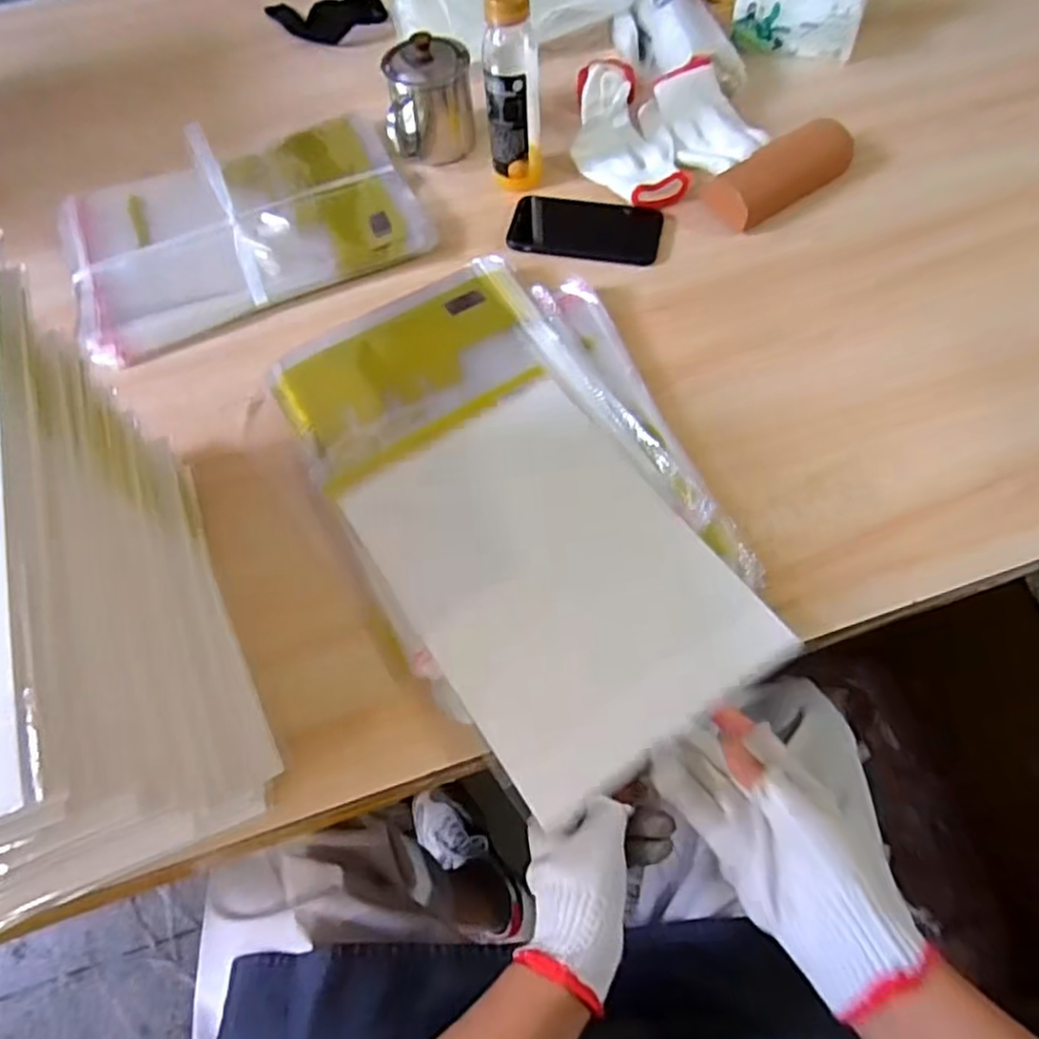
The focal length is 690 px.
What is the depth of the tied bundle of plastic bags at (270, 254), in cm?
71.3
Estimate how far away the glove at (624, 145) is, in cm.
72.9
